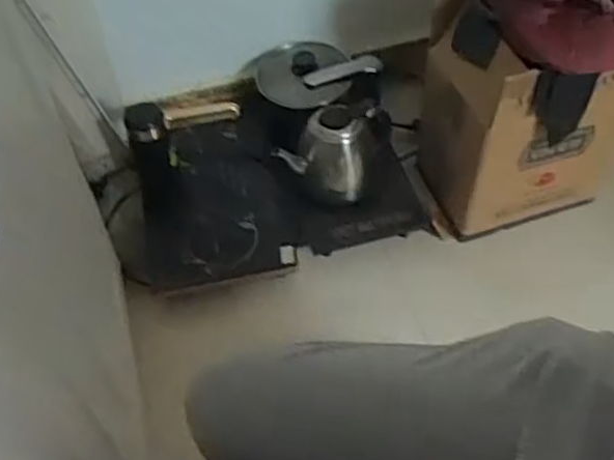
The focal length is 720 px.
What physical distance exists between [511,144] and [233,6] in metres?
0.78

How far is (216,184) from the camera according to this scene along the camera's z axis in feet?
3.89

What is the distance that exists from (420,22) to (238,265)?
669 mm

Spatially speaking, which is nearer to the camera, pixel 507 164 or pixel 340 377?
pixel 340 377

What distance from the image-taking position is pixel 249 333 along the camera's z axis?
1202mm

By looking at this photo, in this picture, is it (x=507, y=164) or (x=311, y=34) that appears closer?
(x=507, y=164)

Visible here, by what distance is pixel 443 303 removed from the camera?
1272 mm

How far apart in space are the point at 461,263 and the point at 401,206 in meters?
0.14

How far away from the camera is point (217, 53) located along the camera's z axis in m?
1.77

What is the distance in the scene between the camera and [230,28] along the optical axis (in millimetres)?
1665

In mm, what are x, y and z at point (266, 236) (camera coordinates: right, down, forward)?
(-67, 11, 1177)

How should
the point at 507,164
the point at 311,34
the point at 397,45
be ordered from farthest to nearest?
the point at 311,34 > the point at 397,45 > the point at 507,164

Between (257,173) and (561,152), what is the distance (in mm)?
496

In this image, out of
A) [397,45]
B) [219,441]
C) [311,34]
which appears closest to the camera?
[219,441]

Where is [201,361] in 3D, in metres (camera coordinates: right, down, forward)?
(-0.173, 0.216, 1.190)

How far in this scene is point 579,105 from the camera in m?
1.02

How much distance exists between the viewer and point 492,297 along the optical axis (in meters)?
1.30

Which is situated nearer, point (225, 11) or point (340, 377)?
point (340, 377)

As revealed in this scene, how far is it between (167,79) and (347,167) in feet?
2.84

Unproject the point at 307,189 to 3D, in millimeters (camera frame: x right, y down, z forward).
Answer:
(1, -69, 1217)

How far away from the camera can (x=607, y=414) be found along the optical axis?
1.382 ft

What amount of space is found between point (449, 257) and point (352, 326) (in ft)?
0.69

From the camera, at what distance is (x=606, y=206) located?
4.250ft
